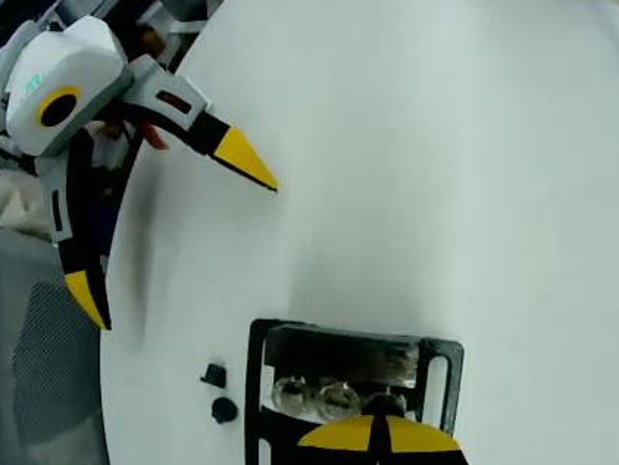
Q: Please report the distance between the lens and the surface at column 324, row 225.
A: It's 21cm away.
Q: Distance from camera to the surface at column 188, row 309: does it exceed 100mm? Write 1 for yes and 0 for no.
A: 1
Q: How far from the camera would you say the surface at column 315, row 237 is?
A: I'd say 21cm.
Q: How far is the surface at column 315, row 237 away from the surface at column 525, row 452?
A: Approximately 21cm.
